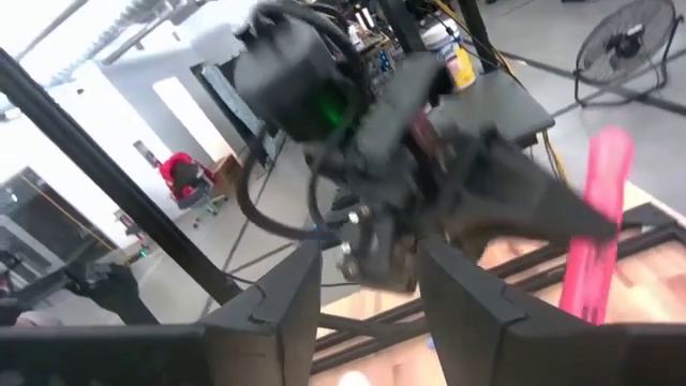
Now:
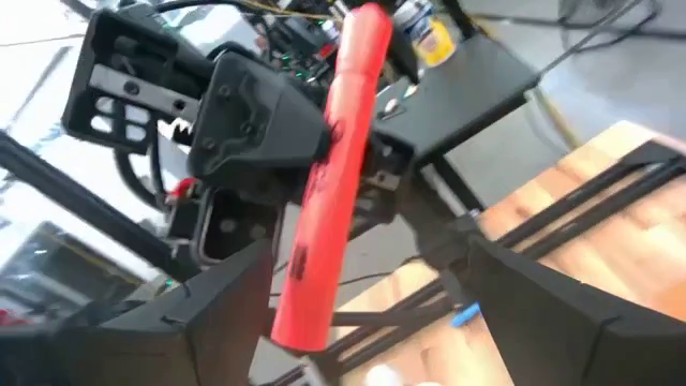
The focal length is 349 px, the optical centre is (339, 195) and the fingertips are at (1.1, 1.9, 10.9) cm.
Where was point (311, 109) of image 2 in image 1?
[394, 116]
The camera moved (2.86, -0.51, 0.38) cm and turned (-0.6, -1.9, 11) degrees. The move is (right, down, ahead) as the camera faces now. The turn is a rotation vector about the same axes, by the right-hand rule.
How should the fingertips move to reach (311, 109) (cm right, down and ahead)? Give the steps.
Same point in image 1: (394, 116)
Lens distortion: small
Corrected for the turn = (394, 116) rotated by (0.6, 1.9, -11) degrees = (389, 102)
Disparity in x = 389 - 311 = 78 px
Pixels from centre = 389 - 339 = 50 px
Depth = (focal length · move right - pixels from centre · move ahead) / disparity = (349 · 2.86 - 50 · 0.38) / 78 = (998.14 - 19) / 78 = 979.14 / 78 = 12.6 cm
Right of the camera = (x - centre x) · depth / focal length = (311 - 339) · 12.6 / 349 = -1.0 cm
Down from the camera = (y - centre y) · depth / focal length = (109 - 195) · 12.6 / 349 = -3.1 cm
Offset = (right, down, depth) - fingertips = (-1.0, -3.1, 12.6) - (1.1, 1.9, 10.9) = (-2.1, -5.0, 1.7) cm
Would the fingertips close on that exact spot? no
